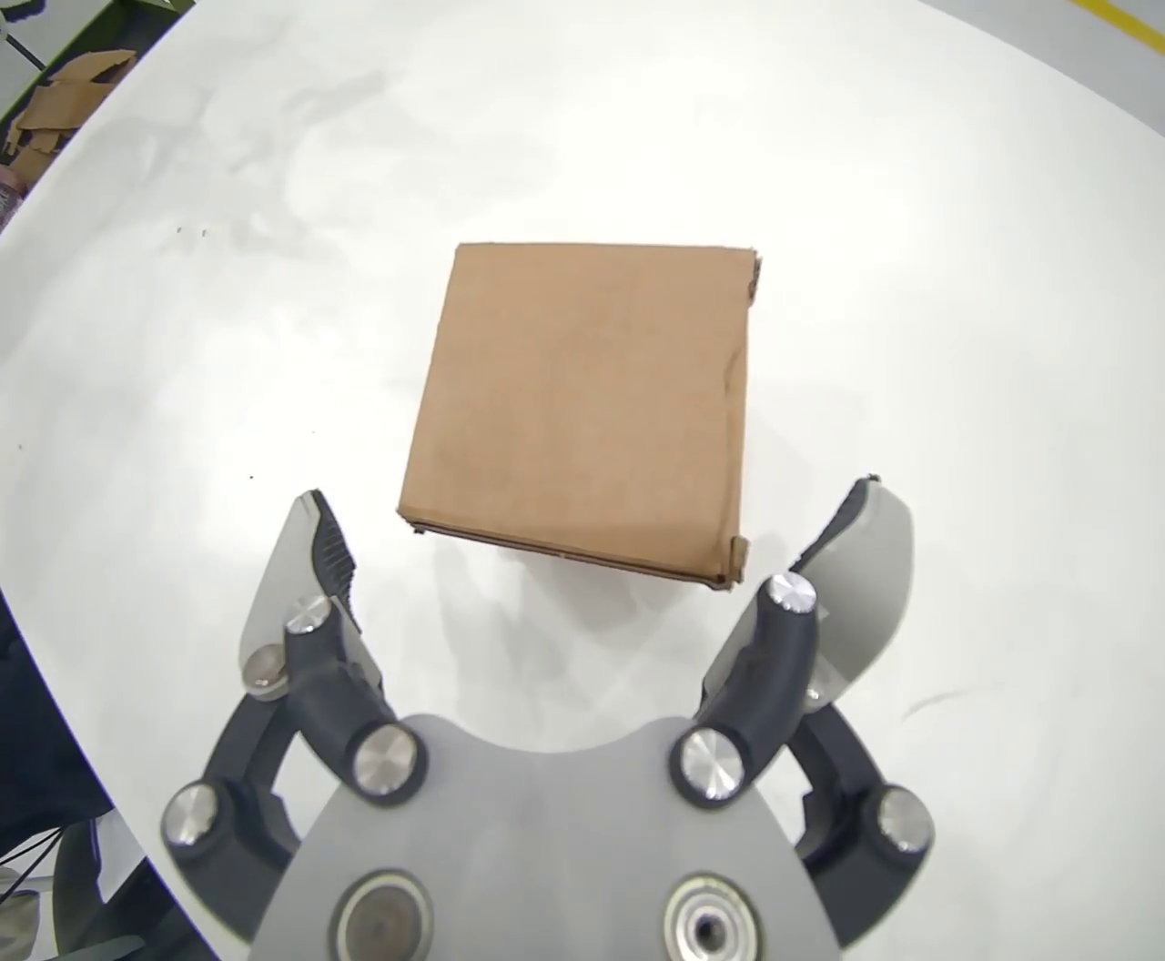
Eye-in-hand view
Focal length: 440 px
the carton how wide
8.1 cm
